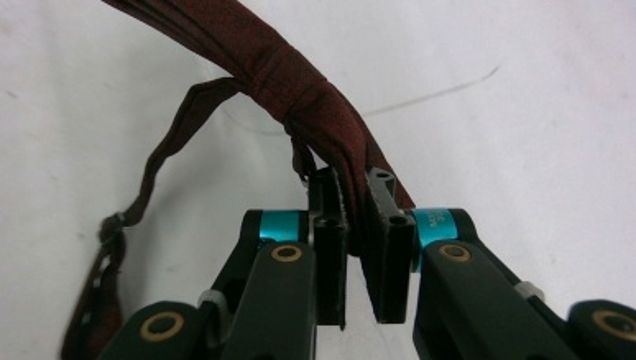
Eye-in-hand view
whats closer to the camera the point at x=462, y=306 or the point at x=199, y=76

the point at x=462, y=306

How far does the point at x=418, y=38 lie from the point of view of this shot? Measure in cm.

17.2 cm

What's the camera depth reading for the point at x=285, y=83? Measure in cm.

8.9 cm

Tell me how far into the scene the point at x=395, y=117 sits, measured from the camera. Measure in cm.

16.2 cm

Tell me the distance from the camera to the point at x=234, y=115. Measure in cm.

15.5 cm

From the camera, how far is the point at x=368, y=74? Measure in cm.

16.5 cm

